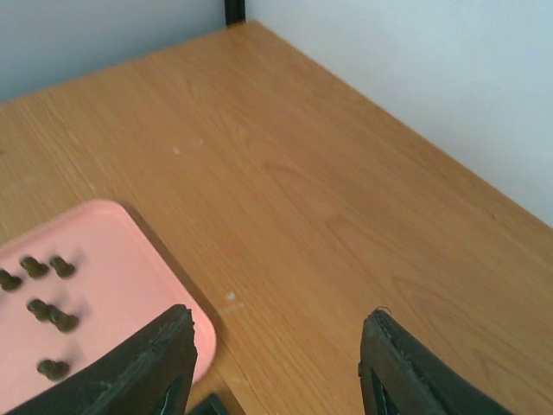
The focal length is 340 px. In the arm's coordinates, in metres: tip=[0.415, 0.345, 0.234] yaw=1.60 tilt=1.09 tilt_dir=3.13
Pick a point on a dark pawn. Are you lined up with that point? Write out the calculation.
Dark pawn: at (35, 268)
Spot straight below the gripper: (264, 411)
Gap right in the image ≈ -0.218 m
Gap up in the image ≈ 0.109 m
Image right, in the arm's axes = (cos(yaw), sin(yaw)) = (cos(1.60), sin(1.60)) = (-0.029, 1.000)
Image up, in the arm's axes = (-sin(yaw), cos(yaw)) = (-1.000, -0.029)
Move = gap right × image right + gap up × image up = -0.218 × (-0.029, 1.000) + 0.109 × (-1.000, -0.029) = (-0.103, -0.221) m
Goal = tip + move = (0.415, 0.345) + (-0.103, -0.221) = (0.312, 0.124) m
Length of the move = √((-0.103)² + (-0.221)²) = 0.244 m
Lined up (within 0.02 m)? 0.244 ≥ 0.02, so no
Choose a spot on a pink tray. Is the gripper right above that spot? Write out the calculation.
Pink tray: at (122, 285)
Spot straight below the gripper: (264, 411)
Gap right in the image ≈ -0.140 m
Gap up in the image ≈ 0.102 m
Image right, in the arm's axes = (cos(yaw), sin(yaw)) = (cos(1.60), sin(1.60)) = (-0.029, 1.000)
Image up, in the arm's axes = (-sin(yaw), cos(yaw)) = (-1.000, -0.029)
Move = gap right × image right + gap up × image up = -0.140 × (-0.029, 1.000) + 0.102 × (-1.000, -0.029) = (-0.098, -0.143) m
Goal = tip + move = (0.415, 0.345) + (-0.098, -0.143) = (0.317, 0.202) m
Length of the move = √((-0.098)² + (-0.143)²) = 0.173 m
Lined up (within 0.02 m)? 0.173 ≥ 0.02, so no
